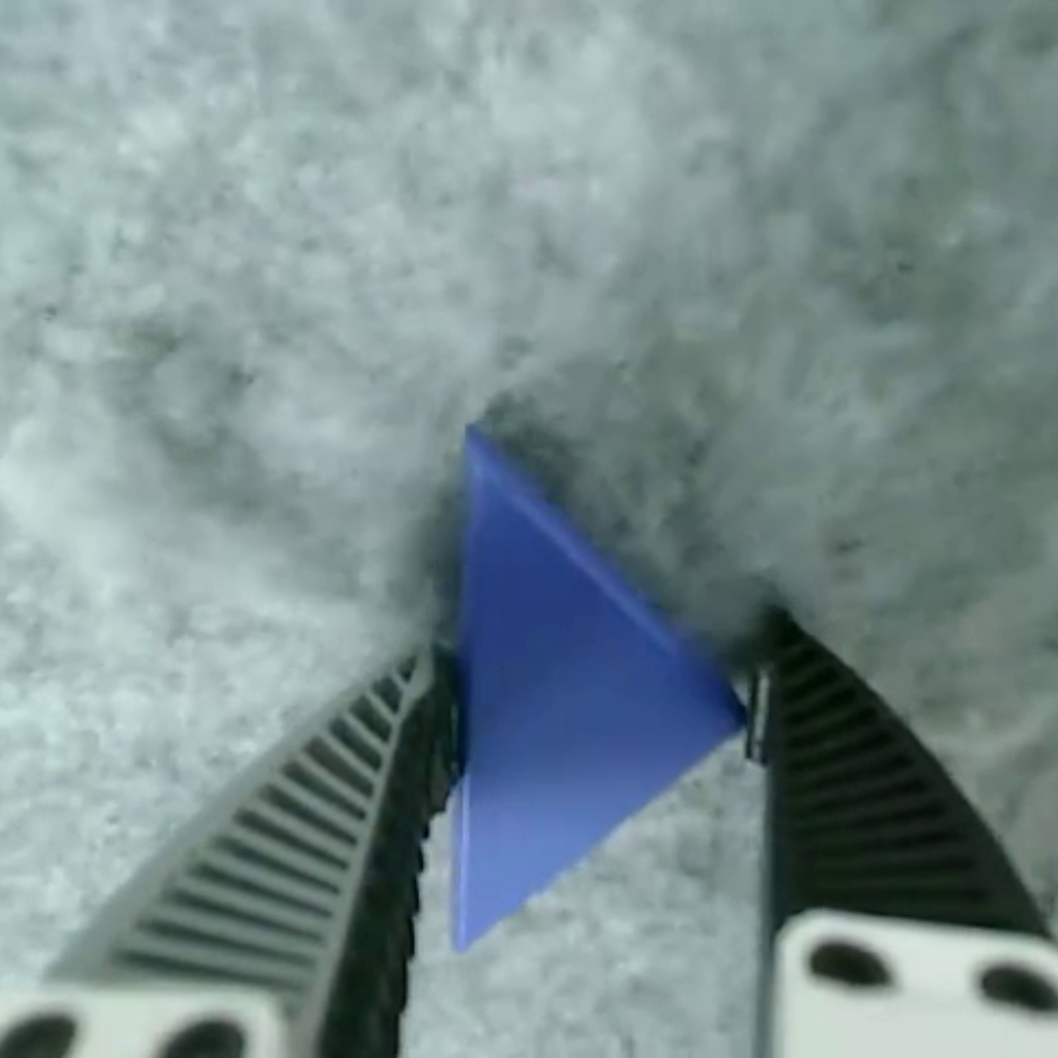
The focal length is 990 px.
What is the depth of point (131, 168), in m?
0.097
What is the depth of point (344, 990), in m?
0.078
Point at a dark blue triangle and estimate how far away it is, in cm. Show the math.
Location: (554, 706)
Edges: (462, 687), (735, 693)
Size in pixels = sqrt((735 - 462)**2 + (693 - 687)**2) = 273 px
True size ~ 3.3 cm
Depth = focal length * true size / size in pixels = 990 * 3.3 / 273 = 12.0 cm
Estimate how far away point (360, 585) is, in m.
0.115
